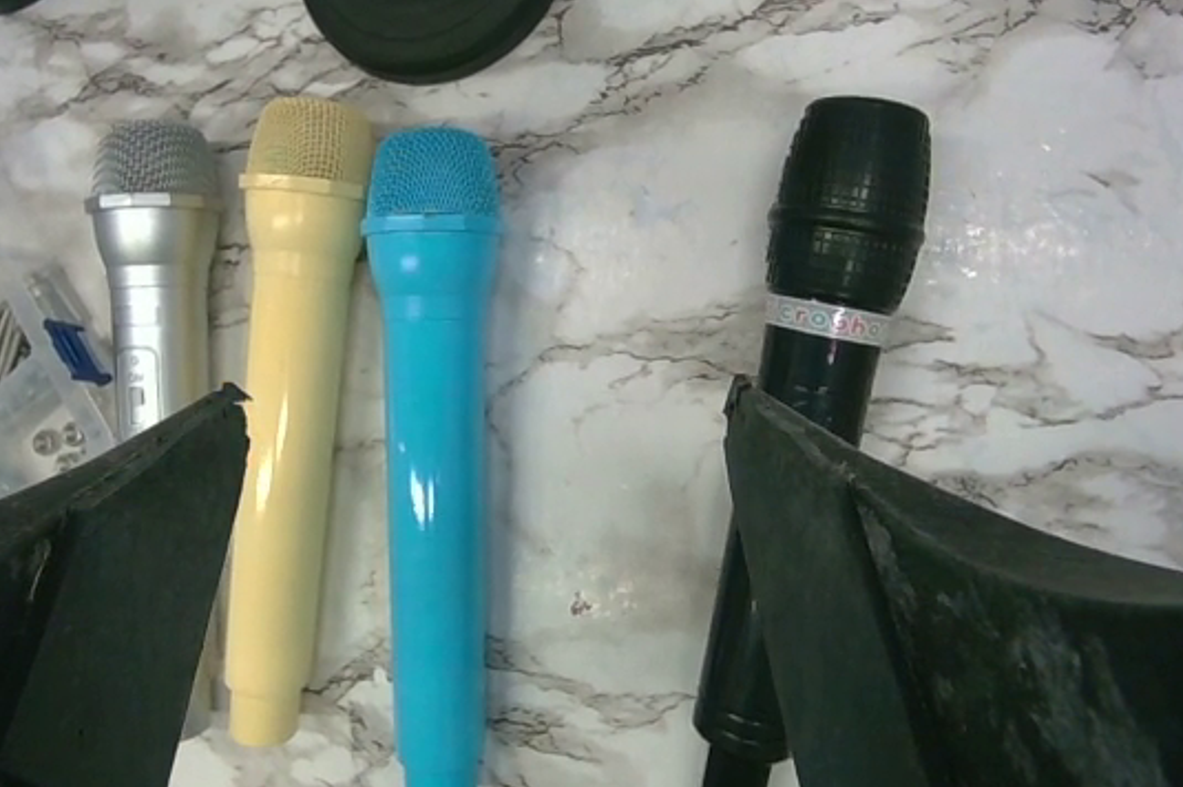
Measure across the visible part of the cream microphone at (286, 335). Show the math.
Actual size ≈ 23.0 cm
Edges: (240, 741), (314, 100)
Apparent size = √((314 - 240)² + (741 - 100)²) = 645 px
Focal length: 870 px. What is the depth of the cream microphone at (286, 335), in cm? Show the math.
Depth = focal length × actual size / apparent size = 870 × 23.0 / 645 = 31.0 cm
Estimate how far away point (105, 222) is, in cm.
31.8
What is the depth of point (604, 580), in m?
0.30
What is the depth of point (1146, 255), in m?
0.26
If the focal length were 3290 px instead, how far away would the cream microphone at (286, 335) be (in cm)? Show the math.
Depth = focal length × actual size / apparent size = 3290 × 23.0 / 645 = 117.3 cm
